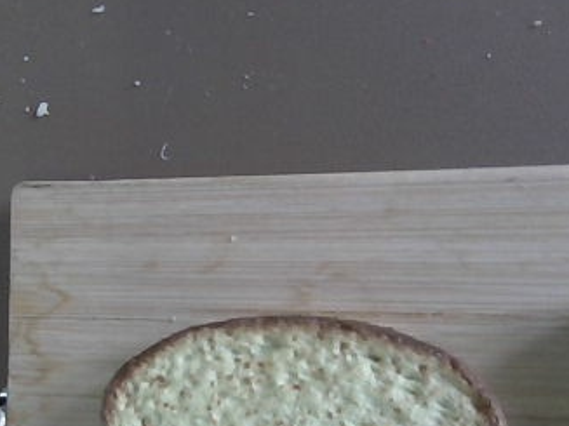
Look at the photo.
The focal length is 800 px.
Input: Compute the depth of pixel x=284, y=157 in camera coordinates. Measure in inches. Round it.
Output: approx. 10 inches
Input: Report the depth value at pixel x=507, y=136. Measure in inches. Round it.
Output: approx. 9 inches
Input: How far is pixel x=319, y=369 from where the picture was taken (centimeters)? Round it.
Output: approx. 20 centimeters
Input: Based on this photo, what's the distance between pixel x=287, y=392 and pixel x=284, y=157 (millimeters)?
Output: approx. 76 millimeters
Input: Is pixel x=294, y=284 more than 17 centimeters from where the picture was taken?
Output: yep
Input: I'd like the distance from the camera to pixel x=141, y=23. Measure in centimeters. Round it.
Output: approx. 26 centimeters
